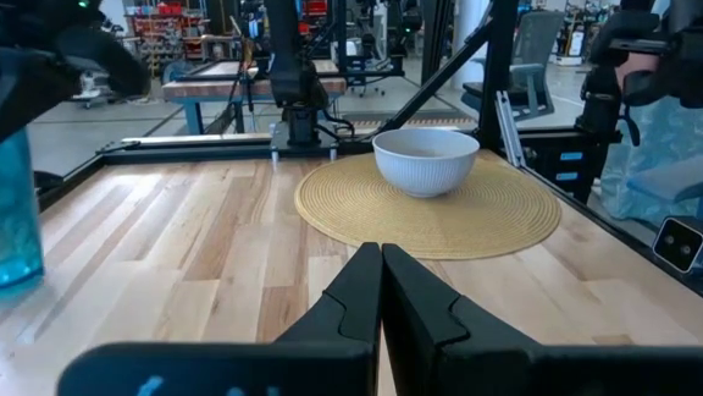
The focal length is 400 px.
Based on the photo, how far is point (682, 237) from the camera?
0.382 meters

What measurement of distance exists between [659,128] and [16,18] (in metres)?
2.024

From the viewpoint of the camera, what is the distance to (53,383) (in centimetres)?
29.1

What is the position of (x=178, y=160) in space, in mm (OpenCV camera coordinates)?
(-327, -71, 744)

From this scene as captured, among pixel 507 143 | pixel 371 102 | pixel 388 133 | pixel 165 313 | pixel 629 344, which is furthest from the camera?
pixel 371 102

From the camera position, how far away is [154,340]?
12.97 inches

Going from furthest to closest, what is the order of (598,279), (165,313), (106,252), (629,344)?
(106,252) → (598,279) → (165,313) → (629,344)

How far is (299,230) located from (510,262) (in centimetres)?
24.9

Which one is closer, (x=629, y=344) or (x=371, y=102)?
(x=629, y=344)

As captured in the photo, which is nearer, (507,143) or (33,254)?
(33,254)

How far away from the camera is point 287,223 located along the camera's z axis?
20.40 inches

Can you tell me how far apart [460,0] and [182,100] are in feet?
9.608

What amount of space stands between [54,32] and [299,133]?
1.483 feet

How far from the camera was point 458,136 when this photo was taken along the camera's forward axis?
2.001 ft

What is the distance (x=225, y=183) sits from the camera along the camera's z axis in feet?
2.109

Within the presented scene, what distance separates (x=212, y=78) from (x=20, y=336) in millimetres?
1534

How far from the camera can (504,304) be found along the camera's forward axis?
14.36 inches

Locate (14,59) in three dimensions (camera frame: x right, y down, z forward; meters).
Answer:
(-0.265, -0.109, 0.305)

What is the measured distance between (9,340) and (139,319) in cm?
10.3

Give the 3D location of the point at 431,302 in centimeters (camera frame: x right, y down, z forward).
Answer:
(1.4, 1.9, 7.2)

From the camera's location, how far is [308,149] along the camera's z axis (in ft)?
2.444

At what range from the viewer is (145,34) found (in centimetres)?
398.1

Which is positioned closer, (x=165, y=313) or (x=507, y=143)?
(x=165, y=313)
